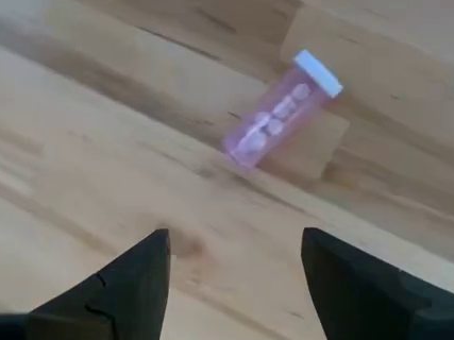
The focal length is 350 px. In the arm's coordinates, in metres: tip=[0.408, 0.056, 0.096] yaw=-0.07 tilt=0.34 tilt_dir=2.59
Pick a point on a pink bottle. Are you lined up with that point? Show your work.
Pink bottle: pixel (281, 109)
Where the gripper would land: (276, 182)
Error right in the image ≈ 0.001 m
Error up in the image ≈ 0.041 m
Image right, in the arm's axes = (cos(yaw), sin(yaw)) = (cos(-0.07), sin(-0.07)) = (0.998, -0.070)
Image up, in the arm's axes = (-sin(yaw), cos(yaw)) = (0.070, 0.998)
Move = error right × image right + error up × image up = 0.001 × (0.998, -0.070) + 0.041 × (0.070, 0.998) = (0.004, 0.041) m
Goal = tip + move = (0.408, 0.056) + (0.004, 0.041) = (0.412, 0.097) m
Distance to move = √(0.004² + 0.041²) = 0.041 m
Lined up (within 0.02 m)? 0.041 ≥ 0.02, so no
